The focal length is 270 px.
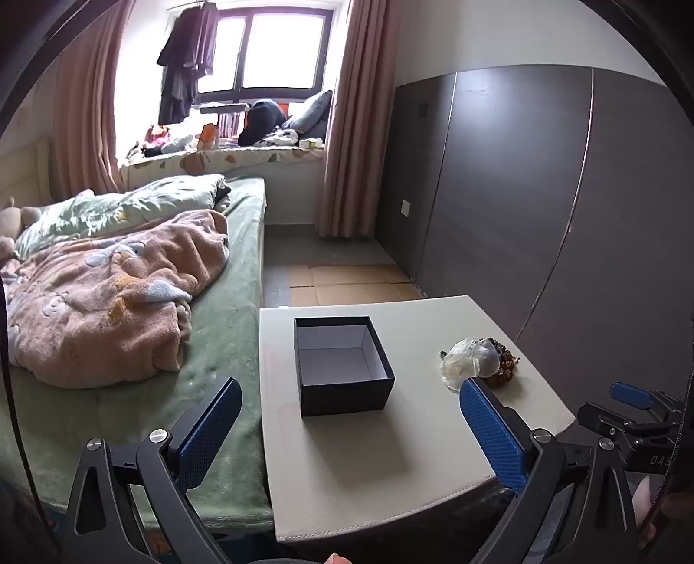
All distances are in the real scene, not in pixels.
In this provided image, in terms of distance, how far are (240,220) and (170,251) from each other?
1.369 ft

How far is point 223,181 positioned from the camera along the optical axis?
97.6 cm

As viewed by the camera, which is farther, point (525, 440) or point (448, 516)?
point (448, 516)

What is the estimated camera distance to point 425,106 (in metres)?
1.144

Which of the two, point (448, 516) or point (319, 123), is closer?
point (448, 516)

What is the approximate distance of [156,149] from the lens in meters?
1.509

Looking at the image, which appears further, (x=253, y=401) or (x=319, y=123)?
(x=319, y=123)

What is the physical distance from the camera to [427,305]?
1.703 feet

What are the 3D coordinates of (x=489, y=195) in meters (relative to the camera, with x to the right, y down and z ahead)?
(0.535, -0.408, 0.866)

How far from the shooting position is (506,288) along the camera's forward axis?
32.77 inches

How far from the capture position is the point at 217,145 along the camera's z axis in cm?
145.7

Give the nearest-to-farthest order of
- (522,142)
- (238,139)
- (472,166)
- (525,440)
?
(525,440)
(522,142)
(472,166)
(238,139)

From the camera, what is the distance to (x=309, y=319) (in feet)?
1.158

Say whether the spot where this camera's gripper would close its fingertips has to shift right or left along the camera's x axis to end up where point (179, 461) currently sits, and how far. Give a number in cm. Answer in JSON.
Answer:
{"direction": "left", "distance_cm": 4.9}

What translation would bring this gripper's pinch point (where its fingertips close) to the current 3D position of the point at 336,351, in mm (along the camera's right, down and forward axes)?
(-18, 37, 256)

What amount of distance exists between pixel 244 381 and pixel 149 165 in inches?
74.06

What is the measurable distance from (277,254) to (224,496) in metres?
1.572

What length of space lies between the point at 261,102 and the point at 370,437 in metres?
2.242

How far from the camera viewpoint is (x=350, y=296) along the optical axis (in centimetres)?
133.2

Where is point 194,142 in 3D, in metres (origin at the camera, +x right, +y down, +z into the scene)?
(-1.336, -1.383, 1.722)

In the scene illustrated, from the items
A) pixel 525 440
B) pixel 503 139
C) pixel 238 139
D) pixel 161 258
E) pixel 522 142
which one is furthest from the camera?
pixel 238 139

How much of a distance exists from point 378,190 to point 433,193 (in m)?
0.636

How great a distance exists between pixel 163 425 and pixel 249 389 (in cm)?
12.5

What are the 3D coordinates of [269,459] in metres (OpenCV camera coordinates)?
(-0.084, 0.165, 0.237)

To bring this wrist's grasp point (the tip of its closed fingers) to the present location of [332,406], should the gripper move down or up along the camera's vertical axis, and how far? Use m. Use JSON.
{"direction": "down", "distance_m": 0.084}

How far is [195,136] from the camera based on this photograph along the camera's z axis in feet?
5.780

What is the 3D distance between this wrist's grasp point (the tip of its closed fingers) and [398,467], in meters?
0.191
